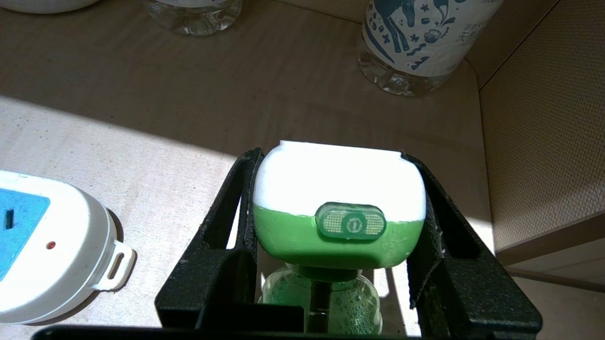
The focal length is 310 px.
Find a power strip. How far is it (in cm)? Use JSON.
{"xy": [45, 250], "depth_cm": 10.9}
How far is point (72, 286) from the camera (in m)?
0.113
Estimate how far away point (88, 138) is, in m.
0.164
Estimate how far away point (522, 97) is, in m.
0.175
